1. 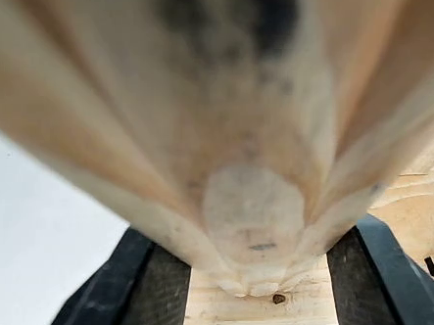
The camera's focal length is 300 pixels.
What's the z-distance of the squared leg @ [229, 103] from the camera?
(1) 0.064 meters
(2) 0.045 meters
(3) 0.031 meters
(2)
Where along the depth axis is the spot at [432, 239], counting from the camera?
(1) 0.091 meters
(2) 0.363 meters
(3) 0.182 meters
(3)
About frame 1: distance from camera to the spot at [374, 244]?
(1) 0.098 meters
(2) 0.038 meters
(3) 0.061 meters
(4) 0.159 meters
(3)
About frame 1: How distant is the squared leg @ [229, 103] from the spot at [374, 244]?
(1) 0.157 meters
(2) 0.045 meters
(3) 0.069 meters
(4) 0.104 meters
(2)
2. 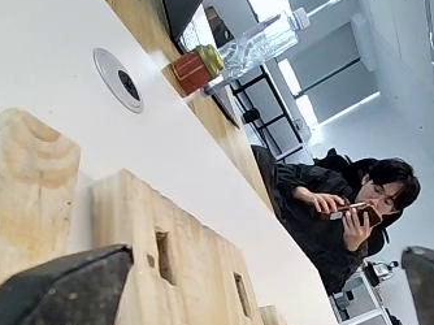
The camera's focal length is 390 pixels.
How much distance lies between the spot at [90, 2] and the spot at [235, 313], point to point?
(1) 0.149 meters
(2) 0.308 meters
(2)
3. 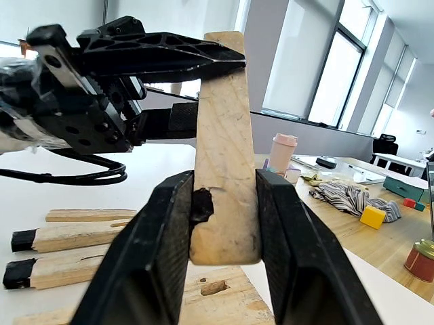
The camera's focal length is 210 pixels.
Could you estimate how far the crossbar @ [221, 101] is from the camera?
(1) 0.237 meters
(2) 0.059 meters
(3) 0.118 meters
(3)
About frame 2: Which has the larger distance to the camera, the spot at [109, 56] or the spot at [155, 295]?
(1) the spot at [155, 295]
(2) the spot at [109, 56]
(2)
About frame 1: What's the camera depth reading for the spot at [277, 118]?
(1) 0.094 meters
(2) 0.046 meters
(2)
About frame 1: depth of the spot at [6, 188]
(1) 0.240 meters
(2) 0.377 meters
(1)
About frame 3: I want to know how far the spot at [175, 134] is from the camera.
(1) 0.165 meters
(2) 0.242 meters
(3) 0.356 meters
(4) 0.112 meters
(1)
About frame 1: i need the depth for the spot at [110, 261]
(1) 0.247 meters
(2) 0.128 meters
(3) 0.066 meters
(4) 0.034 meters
(3)
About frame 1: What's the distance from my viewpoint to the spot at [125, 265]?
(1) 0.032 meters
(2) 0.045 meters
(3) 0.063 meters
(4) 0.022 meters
(3)
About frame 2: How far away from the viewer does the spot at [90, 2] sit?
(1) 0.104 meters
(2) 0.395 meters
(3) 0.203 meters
(2)
